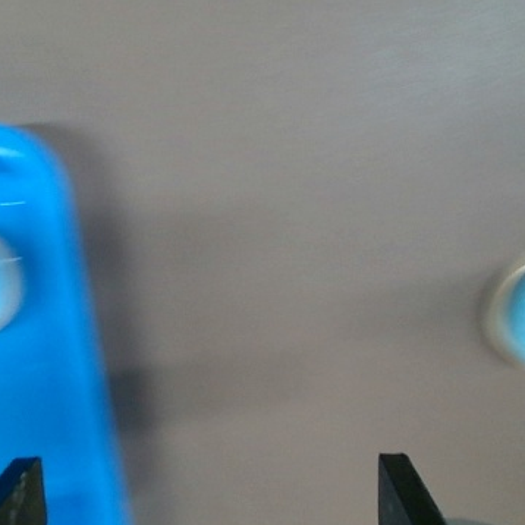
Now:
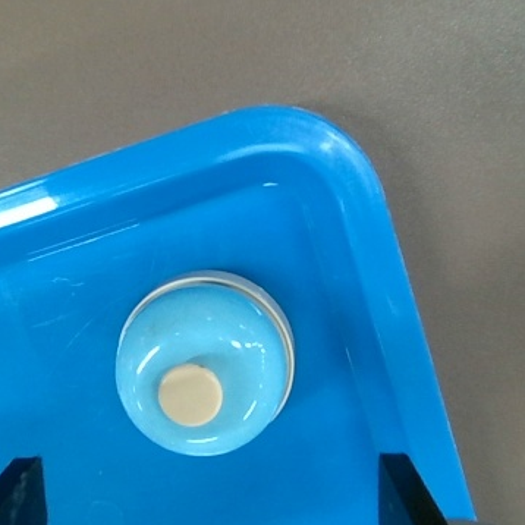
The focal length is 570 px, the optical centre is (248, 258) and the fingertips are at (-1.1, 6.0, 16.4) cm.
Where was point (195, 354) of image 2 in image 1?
out of view
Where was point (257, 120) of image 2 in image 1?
out of view
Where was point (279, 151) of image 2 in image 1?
[0, 154]
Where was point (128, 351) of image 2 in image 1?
out of view
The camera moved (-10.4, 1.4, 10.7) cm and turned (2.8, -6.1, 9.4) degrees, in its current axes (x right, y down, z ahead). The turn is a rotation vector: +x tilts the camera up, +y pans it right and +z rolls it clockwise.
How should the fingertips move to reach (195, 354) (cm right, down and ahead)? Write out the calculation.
Same point in image 1: out of view, so can't triangulate
Depth by eye ~ 17.8 cm
Right of the camera = (x - centre x) * depth / focal length = (195 - 248) * 17.8 / 570 = -1.7 cm
Down from the camera = (y - centre y) * depth / focal length = (354 - 258) * 17.8 / 570 = 3.0 cm
Offset = (right, down, depth) - fingertips = (-1.7, 3.0, 17.8) - (-1.1, 6.0, 16.4) = (-0.6, -3.0, 1.4) cm
Is that point where the fingertips would close? no
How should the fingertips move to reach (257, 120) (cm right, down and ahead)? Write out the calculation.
Same point in image 1: out of view, so can't triangulate
Depth by eye ~ 17.2 cm
Right of the camera = (x - centre x) * depth / focal length = (257 - 248) * 17.2 / 570 = 0.3 cm
Down from the camera = (y - centre y) * depth / focal length = (120 - 258) * 17.2 / 570 = -4.2 cm
Offset = (right, down, depth) - fingertips = (0.3, -4.2, 17.2) - (-1.1, 6.0, 16.4) = (1.4, -10.2, 0.8) cm
Is that point where the fingertips would close? no
